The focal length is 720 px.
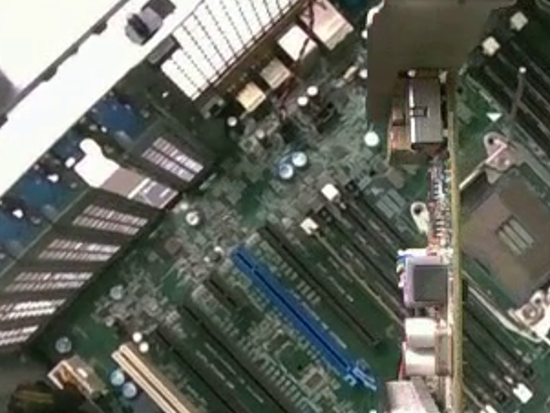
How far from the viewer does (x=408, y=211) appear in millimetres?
391

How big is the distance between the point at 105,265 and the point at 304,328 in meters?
0.112

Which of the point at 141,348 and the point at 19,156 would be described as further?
the point at 141,348

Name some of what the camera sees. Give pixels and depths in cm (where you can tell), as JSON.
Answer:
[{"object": "motherboard", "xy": [291, 291], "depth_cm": 39.5}, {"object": "gpu", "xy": [428, 254]}]

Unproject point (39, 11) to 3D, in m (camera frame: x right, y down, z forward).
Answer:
(-0.133, -0.110, 0.448)

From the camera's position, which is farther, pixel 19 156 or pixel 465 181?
pixel 465 181

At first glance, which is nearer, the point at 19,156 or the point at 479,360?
the point at 19,156

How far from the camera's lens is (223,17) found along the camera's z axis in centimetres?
32.6

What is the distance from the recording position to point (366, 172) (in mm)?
397

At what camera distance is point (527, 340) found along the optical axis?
1.230 ft

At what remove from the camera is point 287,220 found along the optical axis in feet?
1.311

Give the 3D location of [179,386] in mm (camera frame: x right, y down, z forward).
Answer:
(-52, 99, 399)

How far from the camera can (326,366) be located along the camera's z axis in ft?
1.279

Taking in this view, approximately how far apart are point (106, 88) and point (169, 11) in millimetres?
34

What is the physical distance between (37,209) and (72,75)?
62mm

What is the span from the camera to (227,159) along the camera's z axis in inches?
16.07

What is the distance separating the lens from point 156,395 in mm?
390

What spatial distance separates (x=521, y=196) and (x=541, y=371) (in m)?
0.097
